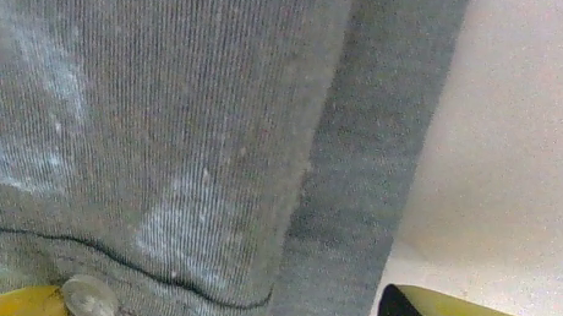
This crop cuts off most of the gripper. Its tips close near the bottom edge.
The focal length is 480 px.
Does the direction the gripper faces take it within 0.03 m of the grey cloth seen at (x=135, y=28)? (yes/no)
no

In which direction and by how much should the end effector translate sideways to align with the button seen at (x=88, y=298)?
About 2.7 cm left.

